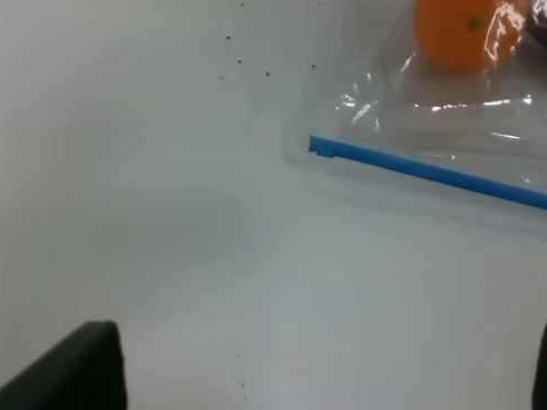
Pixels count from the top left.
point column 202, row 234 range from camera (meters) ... 0.399
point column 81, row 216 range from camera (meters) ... 0.410
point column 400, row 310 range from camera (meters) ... 0.367
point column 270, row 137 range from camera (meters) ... 0.434
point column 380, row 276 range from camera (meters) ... 0.378
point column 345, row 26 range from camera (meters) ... 0.484
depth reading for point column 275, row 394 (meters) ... 0.347
